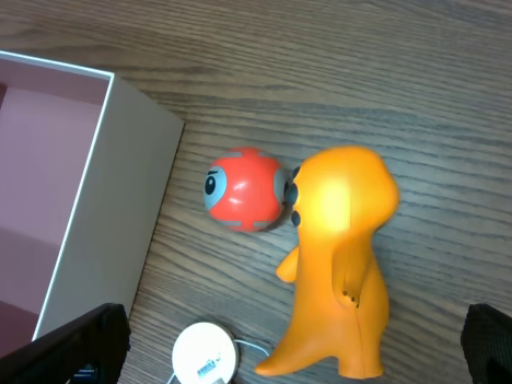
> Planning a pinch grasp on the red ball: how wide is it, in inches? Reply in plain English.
Something like 2.1 in.
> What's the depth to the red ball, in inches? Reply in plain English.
Roughly 8.9 in.
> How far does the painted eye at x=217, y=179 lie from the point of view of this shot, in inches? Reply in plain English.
I'd say 9.0 in.
